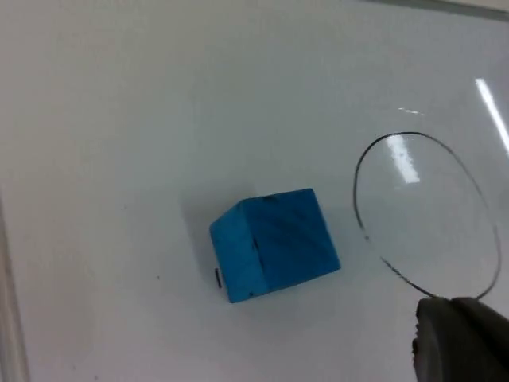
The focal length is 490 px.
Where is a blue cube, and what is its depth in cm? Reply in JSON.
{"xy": [273, 243], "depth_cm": 25.9}
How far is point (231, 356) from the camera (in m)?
0.282
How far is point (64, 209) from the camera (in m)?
0.272
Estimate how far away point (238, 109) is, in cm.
35.6
